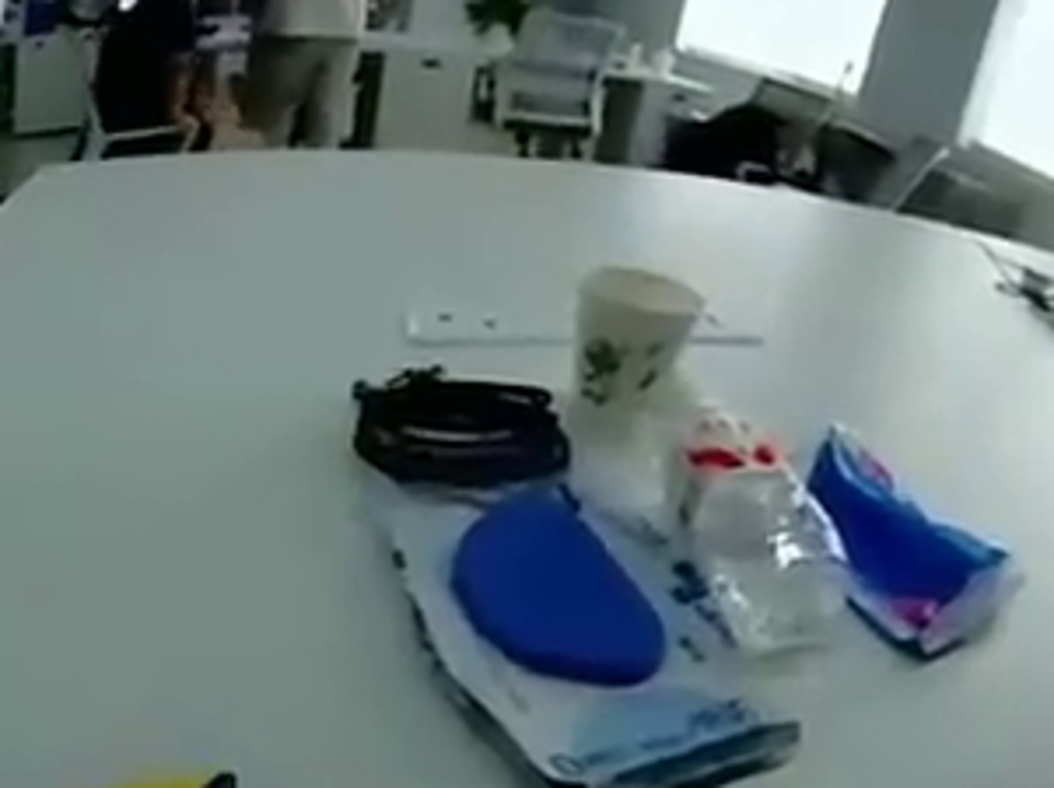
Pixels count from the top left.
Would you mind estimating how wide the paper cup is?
58 millimetres
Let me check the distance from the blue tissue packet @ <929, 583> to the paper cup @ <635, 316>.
211 millimetres
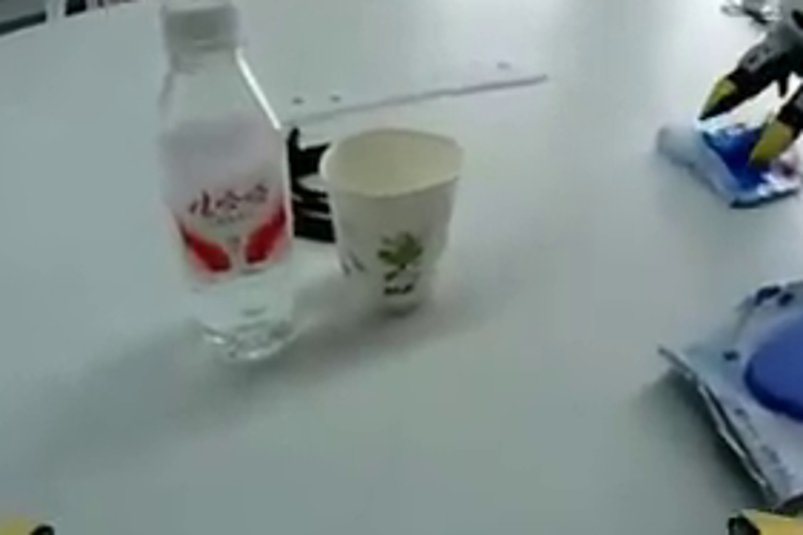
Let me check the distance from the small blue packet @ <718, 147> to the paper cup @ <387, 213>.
324 millimetres
